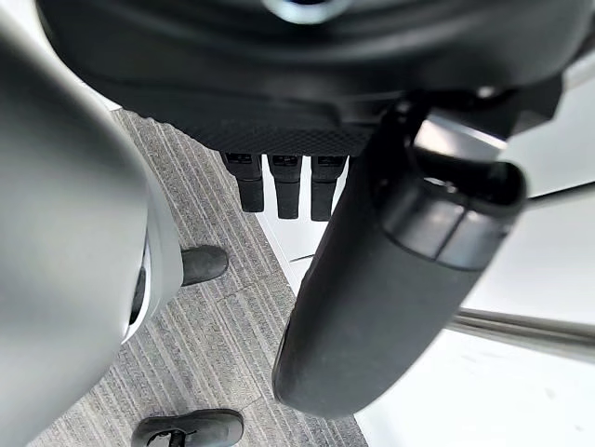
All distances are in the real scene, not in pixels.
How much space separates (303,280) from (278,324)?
548mm

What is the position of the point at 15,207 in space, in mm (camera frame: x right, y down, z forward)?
(-114, -11, 105)

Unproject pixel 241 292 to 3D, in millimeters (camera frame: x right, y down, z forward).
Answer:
(-143, 117, 573)

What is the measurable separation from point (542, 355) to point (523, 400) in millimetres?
35

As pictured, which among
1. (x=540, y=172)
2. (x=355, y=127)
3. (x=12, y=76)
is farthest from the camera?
(x=12, y=76)

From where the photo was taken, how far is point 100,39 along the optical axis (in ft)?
0.135

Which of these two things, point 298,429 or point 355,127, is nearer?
point 355,127

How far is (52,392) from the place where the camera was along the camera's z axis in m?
0.129

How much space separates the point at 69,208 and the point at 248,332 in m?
0.490

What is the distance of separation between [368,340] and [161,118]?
0.217 ft

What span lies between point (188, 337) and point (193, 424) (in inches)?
6.07

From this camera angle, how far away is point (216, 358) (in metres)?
0.546

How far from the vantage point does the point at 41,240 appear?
0.113 m

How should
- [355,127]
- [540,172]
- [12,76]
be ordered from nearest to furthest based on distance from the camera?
[355,127] < [540,172] < [12,76]

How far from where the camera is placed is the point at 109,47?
0.042 metres

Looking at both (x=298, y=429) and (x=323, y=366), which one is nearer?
(x=323, y=366)

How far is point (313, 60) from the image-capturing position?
42 millimetres

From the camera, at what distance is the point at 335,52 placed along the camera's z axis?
0.135ft

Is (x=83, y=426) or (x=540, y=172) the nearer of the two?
(x=540, y=172)

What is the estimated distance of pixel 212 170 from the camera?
1.939 ft

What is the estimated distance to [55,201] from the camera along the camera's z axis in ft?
0.390

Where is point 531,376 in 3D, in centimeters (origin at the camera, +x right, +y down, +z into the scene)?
(8.9, 5.6, 11.0)

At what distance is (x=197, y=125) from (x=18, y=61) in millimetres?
117
